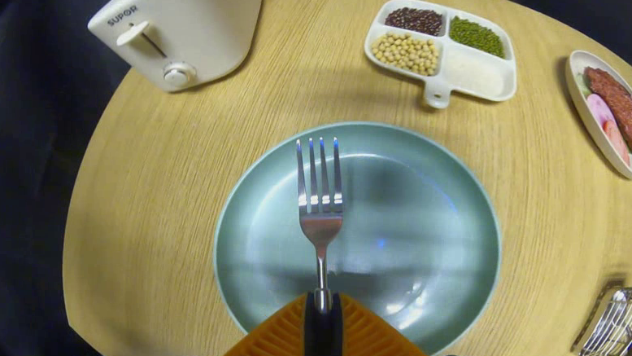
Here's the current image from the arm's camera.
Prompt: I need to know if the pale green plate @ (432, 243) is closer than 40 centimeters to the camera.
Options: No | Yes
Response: Yes

